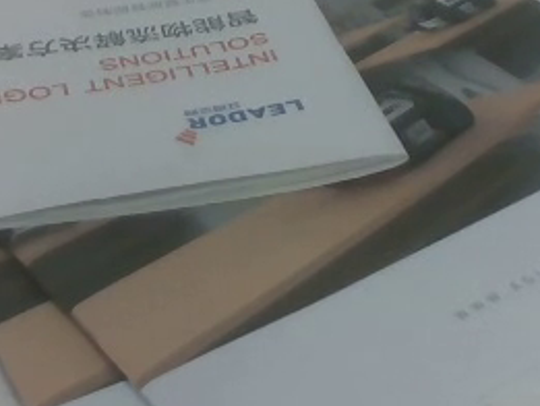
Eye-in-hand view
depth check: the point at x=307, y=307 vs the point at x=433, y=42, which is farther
The point at x=433, y=42

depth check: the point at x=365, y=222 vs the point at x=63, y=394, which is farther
The point at x=365, y=222

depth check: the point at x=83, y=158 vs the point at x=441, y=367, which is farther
The point at x=83, y=158

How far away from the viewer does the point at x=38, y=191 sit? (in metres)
Approx. 0.357 metres

